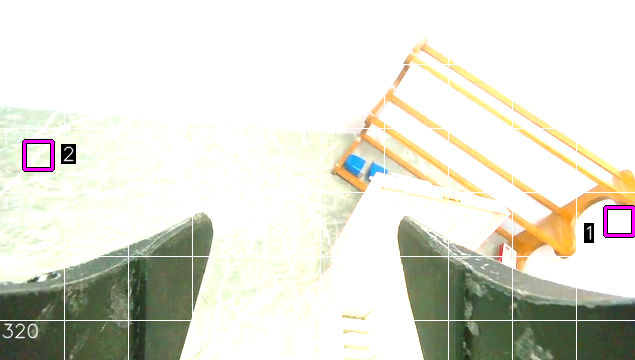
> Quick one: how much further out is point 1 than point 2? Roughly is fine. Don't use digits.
Six inches
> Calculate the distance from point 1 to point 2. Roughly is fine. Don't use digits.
Forty-four inches
